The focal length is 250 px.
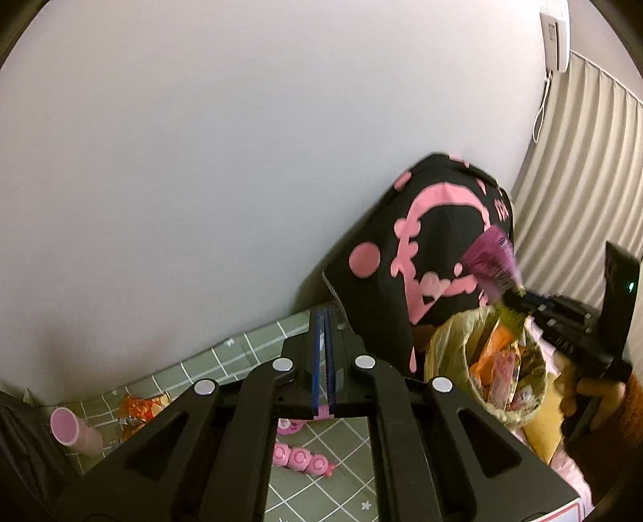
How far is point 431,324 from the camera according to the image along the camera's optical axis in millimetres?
415

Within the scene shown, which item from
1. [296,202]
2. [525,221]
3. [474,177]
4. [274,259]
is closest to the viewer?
[296,202]

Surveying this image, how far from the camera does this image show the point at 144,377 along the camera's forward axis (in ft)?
0.766

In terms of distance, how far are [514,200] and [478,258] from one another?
1.978 meters

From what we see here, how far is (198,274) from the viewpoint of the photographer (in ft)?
0.706

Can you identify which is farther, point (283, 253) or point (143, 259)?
point (283, 253)

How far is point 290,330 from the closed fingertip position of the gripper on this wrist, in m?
0.205

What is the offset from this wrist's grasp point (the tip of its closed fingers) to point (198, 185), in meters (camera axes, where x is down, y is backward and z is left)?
(-0.090, -0.037, 0.092)

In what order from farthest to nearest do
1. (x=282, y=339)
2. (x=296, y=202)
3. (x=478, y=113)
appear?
1. (x=478, y=113)
2. (x=282, y=339)
3. (x=296, y=202)

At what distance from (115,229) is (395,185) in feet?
1.079

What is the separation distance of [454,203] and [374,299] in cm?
20.8

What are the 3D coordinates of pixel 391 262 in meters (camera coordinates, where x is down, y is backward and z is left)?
(0.005, -0.308, -0.094)

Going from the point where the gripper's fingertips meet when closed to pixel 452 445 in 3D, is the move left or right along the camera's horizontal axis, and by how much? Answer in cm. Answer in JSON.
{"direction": "right", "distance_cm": 3.4}

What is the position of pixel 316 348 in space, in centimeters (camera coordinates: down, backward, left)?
(3.4, -9.0, 0.1)

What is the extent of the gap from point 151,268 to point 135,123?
0.395 ft

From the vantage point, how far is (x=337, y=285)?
0.310 metres

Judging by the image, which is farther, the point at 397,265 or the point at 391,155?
the point at 397,265

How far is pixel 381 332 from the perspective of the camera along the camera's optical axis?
0.297 m

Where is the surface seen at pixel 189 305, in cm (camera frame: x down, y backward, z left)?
(4.9, -22.7, 13.3)

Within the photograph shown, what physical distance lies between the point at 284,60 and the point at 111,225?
0.589 feet

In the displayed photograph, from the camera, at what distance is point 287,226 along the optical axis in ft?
0.834

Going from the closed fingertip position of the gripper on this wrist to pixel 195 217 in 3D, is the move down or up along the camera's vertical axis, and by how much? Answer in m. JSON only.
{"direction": "up", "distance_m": 0.068}

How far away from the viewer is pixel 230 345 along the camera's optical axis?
0.942 ft

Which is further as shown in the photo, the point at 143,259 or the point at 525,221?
the point at 525,221

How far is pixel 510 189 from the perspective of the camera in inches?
54.22

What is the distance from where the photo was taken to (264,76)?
0.144 meters

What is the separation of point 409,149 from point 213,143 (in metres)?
0.263
